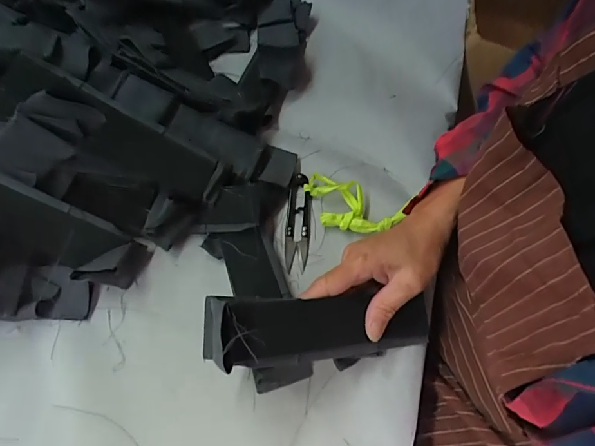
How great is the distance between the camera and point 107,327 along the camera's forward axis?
0.352 meters

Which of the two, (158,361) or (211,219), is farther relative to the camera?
(211,219)

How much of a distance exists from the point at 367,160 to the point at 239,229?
0.537ft

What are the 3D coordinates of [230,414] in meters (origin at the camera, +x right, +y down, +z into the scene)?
(-0.053, 0.151, 0.325)

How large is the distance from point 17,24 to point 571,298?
50.7cm

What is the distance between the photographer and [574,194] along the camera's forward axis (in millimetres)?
261

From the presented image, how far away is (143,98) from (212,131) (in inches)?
2.71

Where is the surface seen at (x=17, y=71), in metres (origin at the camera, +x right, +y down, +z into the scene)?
(-0.250, -0.135, 0.366)

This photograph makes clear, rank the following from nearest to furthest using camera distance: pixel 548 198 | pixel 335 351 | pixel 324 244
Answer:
pixel 548 198
pixel 335 351
pixel 324 244

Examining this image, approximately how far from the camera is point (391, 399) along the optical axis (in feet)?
1.109

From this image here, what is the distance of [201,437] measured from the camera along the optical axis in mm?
316

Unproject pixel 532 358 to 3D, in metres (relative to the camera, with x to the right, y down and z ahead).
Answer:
(0.131, 0.076, 0.230)

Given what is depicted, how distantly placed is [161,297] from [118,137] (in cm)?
15.0

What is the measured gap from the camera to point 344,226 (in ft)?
1.298

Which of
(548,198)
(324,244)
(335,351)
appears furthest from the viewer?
(324,244)

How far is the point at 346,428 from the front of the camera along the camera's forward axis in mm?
324

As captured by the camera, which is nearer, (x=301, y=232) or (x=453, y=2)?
(x=301, y=232)

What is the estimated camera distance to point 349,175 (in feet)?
1.429

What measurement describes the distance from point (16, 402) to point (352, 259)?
28.6 cm

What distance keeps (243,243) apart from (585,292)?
256 millimetres

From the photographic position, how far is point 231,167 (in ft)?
1.291

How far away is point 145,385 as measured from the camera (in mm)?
333

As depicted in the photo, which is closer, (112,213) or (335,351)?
(335,351)
